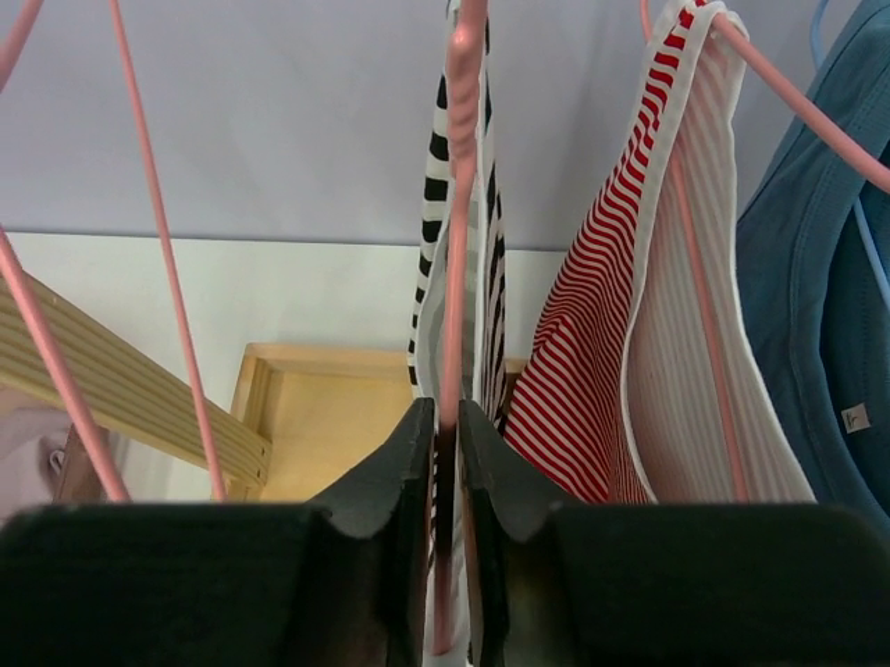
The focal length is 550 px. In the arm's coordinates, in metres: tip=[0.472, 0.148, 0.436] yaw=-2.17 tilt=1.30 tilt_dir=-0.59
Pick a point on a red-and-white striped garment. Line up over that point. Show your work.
Red-and-white striped garment: at (563, 423)
Where the gripper would land: (462, 538)
Offset right in the image ≈ 0.086 m
Offset up in the image ≈ 0.079 m
Image right, in the arm's axes = (cos(yaw), sin(yaw)) = (cos(-2.17), sin(-2.17)) = (-0.564, -0.826)
Image up, in the arm's axes = (-sin(yaw), cos(yaw)) = (0.826, -0.564)
Move = offset right × image right + offset up × image up = 0.086 × (-0.564, -0.826) + 0.079 × (0.826, -0.564) = (0.017, -0.116) m
New position = tip + move = (0.472, 0.148) + (0.017, -0.116) = (0.489, 0.032) m
Distance to move = √(0.017² + (-0.116)²) = 0.117 m
Already lined up (within 0.02 m)? 0.117 ≥ 0.02, so no
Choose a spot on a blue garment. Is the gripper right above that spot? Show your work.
Blue garment: at (816, 320)
Where the gripper would land: (462, 538)
Offset right in the image ≈ 0.179 m
Offset up in the image ≈ 0.074 m
Image right, in the arm's axes = (cos(yaw), sin(yaw)) = (cos(-2.17), sin(-2.17)) = (-0.564, -0.826)
Image up, in the arm's axes = (-sin(yaw), cos(yaw)) = (0.826, -0.564)
Move = offset right × image right + offset up × image up = 0.179 × (-0.564, -0.826) + 0.074 × (0.826, -0.564) = (-0.040, -0.190) m
New position = tip + move = (0.472, 0.148) + (-0.040, -0.190) = (0.432, -0.042) m
Distance to move = √((-0.040)² + (-0.190)²) = 0.194 m
Lined up (within 0.02 m)? 0.194 ≥ 0.02, so no
